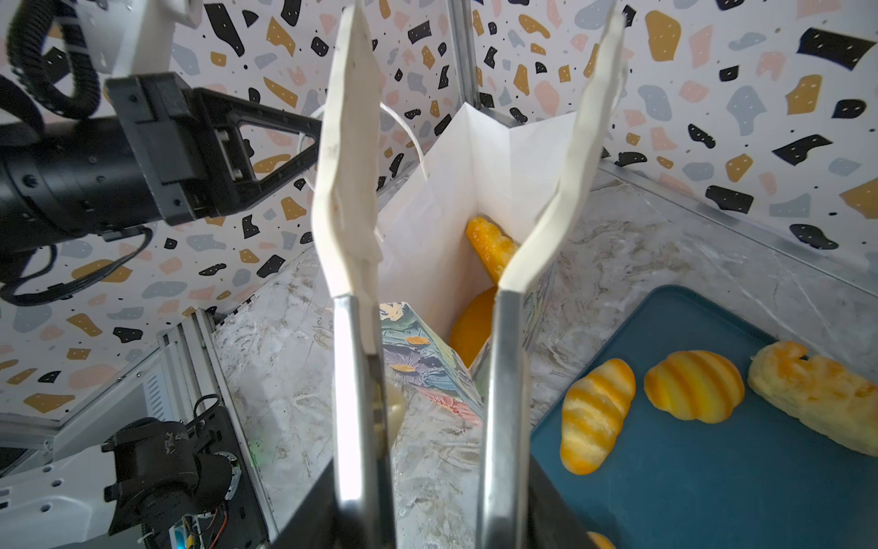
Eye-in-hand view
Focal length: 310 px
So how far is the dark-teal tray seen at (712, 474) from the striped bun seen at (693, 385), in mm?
~84 mm

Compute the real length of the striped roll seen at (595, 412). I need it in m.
Roughly 0.13 m.

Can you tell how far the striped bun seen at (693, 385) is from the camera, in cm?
The depth is 32 cm.

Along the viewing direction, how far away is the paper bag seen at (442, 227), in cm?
Maybe 30 cm.

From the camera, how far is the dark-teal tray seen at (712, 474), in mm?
Depth: 312 mm.

